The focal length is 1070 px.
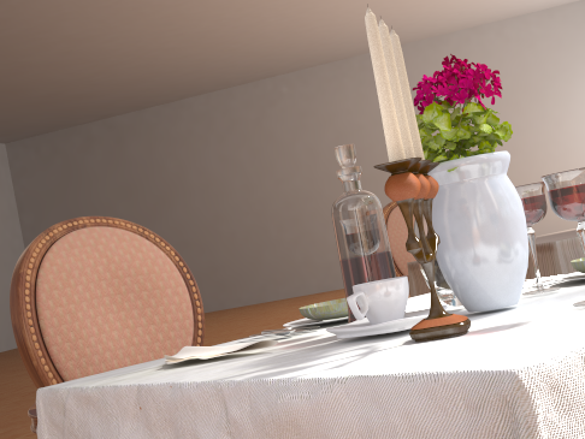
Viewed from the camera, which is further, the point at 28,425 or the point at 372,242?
the point at 28,425

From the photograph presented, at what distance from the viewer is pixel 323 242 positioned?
63.1 feet

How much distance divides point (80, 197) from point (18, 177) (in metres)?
1.41

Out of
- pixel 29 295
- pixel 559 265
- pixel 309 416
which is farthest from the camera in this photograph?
pixel 559 265

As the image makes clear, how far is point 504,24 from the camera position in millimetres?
18277

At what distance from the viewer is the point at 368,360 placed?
975 millimetres

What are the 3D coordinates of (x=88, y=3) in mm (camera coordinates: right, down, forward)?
(-2307, -2446, 12031)

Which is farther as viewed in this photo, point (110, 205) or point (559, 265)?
point (110, 205)

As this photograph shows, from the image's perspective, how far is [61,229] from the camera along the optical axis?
1978 millimetres

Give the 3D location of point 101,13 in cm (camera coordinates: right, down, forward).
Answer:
(-226, -244, 1262)

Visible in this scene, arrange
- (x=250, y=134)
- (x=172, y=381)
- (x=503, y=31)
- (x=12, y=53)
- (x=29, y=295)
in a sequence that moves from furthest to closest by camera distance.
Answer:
(x=250, y=134)
(x=503, y=31)
(x=12, y=53)
(x=29, y=295)
(x=172, y=381)

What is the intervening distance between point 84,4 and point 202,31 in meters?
2.83

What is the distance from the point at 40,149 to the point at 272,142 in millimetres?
4770

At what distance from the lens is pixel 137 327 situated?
1977 mm

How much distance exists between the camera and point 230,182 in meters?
19.7

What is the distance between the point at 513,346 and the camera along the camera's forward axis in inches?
34.6

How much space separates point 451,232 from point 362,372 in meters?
0.35

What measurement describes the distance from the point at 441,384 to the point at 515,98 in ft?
58.9

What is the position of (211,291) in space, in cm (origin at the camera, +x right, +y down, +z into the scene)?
(-152, 135, 1985)

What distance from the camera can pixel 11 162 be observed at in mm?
20975

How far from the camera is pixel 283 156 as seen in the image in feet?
63.7

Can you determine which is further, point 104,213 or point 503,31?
point 104,213

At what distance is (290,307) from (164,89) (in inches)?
192
